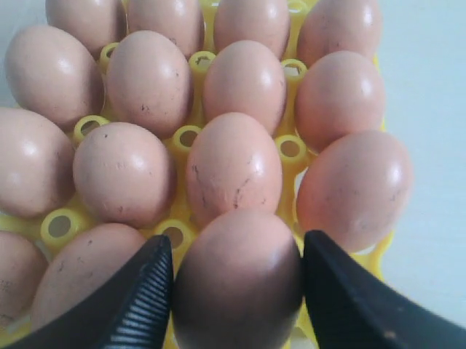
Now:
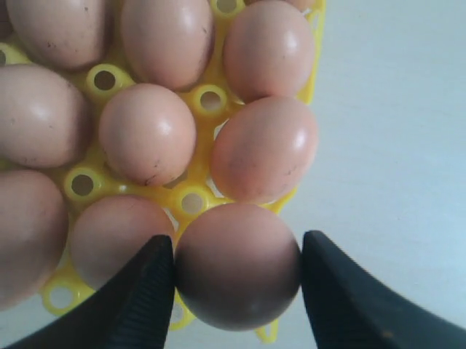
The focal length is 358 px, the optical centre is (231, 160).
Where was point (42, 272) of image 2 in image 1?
hidden
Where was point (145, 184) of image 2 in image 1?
hidden
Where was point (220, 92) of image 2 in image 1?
[298, 141]
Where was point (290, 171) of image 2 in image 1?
[393, 197]
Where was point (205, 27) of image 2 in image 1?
[282, 81]
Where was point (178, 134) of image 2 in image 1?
[271, 171]
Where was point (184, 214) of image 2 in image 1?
hidden
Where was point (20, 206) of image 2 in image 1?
[117, 257]
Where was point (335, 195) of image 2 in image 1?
[424, 251]
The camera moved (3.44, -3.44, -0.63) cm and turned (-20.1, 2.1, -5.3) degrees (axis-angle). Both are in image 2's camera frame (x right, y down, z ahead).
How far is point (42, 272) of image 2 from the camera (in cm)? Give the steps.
Match in image 1: hidden, so can't triangulate
Estimated depth ≈ 14.7 cm
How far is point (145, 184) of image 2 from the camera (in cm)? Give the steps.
Match in image 1: hidden, so can't triangulate
Estimated depth ≈ 15.4 cm
